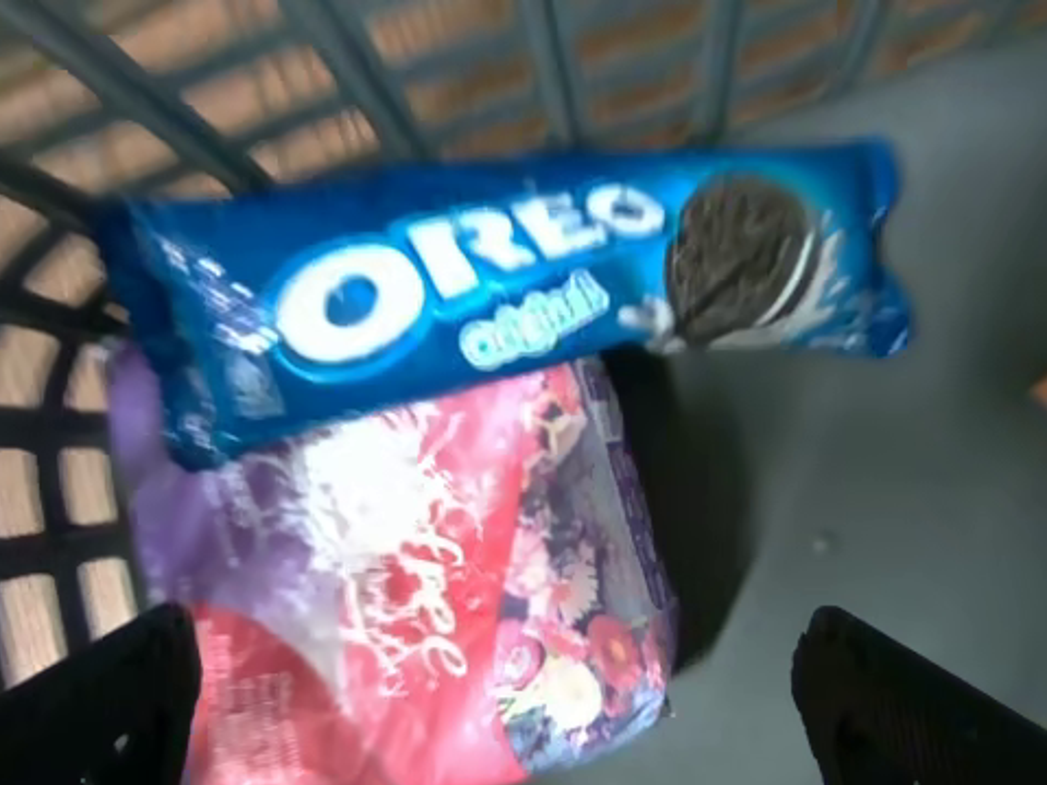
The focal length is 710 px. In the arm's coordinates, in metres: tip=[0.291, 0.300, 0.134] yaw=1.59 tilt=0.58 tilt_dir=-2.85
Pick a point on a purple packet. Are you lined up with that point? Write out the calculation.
Purple packet: at (422, 571)
Spot straight below the gripper: (536, 575)
Offset right in the picture ≈ -0.025 m
Offset up in the picture ≈ -0.001 m
Picture right, in the arm's axes = (cos(yaw), sin(yaw)) = (cos(1.59), sin(1.59)) = (-0.019, 1.000)
Picture up, in the arm's axes = (-sin(yaw), cos(yaw)) = (-1.000, -0.019)
Move = offset right * picture right + offset up * picture up = -0.025 * (-0.019, 1.000) + (-0.001) * (-1.000, -0.019) = (0.001, -0.025) m
Target = tip + move = (0.291, 0.300) + (0.001, -0.025) = (0.292, 0.275) m
Distance to move = sqrt(0.001^2 + (-0.025)^2) = 0.025 m
Lined up (within 0.02 m)? 0.025 >= 0.02, so no
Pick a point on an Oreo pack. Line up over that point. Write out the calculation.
Oreo pack: at (510, 276)
Spot straight below the gripper: (536, 575)
Offset right in the picture ≈ -0.004 m
Offset up in the picture ≈ 0.063 m
Picture right, in the arm's axes = (cos(yaw), sin(yaw)) = (cos(1.59), sin(1.59)) = (-0.019, 1.000)
Picture up, in the arm's axes = (-sin(yaw), cos(yaw)) = (-1.000, -0.019)
Move = offset right * picture right + offset up * picture up = -0.004 * (-0.019, 1.000) + 0.063 * (-1.000, -0.019) = (-0.063, -0.005) m
Target = tip + move = (0.291, 0.300) + (-0.063, -0.005) = (0.228, 0.295) m
Distance to move = sqrt((-0.063)^2 + (-0.005)^2) = 0.063 m
Lined up already (within 0.02 m)? 0.063 >= 0.02, so no
